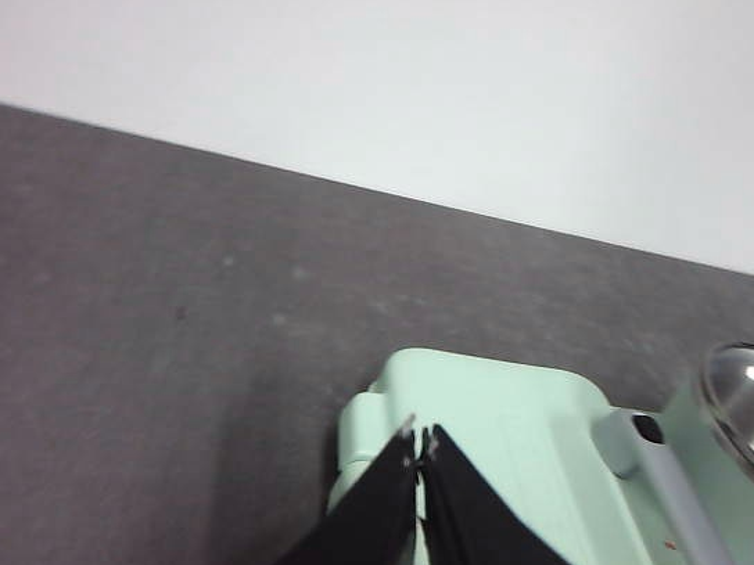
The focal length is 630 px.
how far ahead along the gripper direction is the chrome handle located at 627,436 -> 20.1 cm
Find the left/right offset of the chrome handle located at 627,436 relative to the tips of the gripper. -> 12.0 cm right
